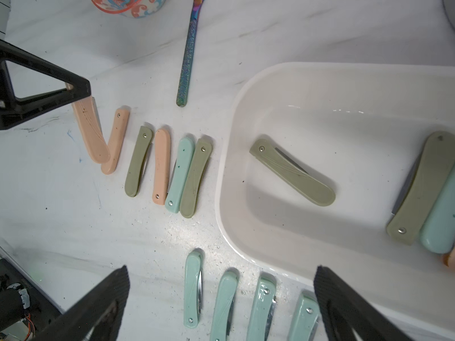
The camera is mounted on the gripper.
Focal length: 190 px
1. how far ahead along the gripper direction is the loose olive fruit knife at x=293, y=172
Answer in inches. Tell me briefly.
About 5.2 inches, forward only.
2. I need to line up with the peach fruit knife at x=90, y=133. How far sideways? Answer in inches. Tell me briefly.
Should be 6.1 inches to the left.
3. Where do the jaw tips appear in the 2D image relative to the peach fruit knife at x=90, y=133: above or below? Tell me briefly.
In the 2D image, the jaw tips are below the peach fruit knife at x=90, y=133.
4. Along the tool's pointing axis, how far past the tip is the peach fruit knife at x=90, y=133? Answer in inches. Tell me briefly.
6.2 inches ahead.
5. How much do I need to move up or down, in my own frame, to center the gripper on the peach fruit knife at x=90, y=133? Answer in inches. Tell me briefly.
Should be 0.9 inches up.
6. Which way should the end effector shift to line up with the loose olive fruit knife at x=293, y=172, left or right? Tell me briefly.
Right.
